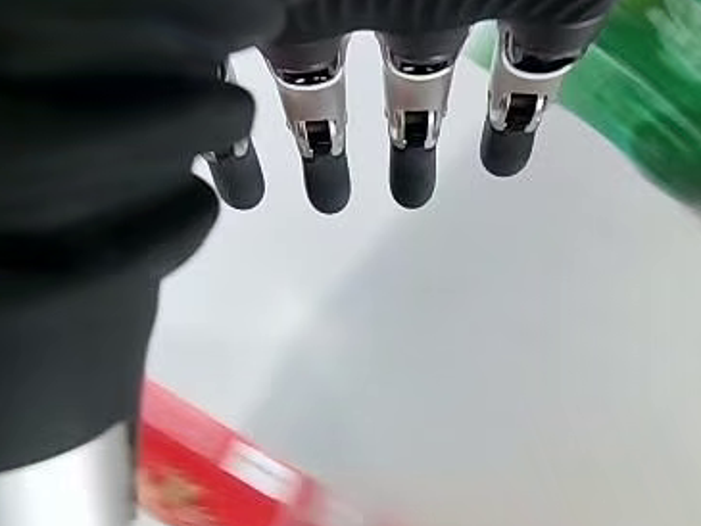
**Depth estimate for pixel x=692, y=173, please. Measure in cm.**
Pixel x=692, y=173 sits about 21.4 cm away.

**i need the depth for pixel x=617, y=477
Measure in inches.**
Pixel x=617, y=477 sits about 6.9 in away.

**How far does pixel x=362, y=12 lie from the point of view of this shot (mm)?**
The camera is 82 mm from pixel x=362, y=12.

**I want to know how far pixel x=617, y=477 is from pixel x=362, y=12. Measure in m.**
I'd say 0.155 m.

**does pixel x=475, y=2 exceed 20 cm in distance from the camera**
no

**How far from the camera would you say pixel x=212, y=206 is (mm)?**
Looks like 62 mm.

